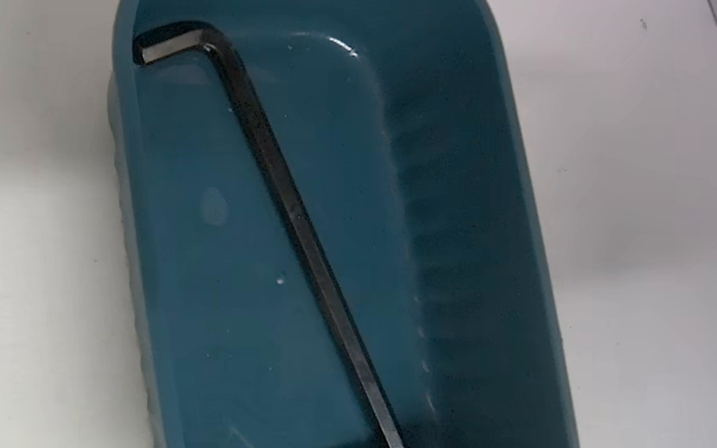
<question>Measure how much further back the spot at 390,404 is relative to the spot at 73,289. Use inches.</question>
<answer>3.0</answer>
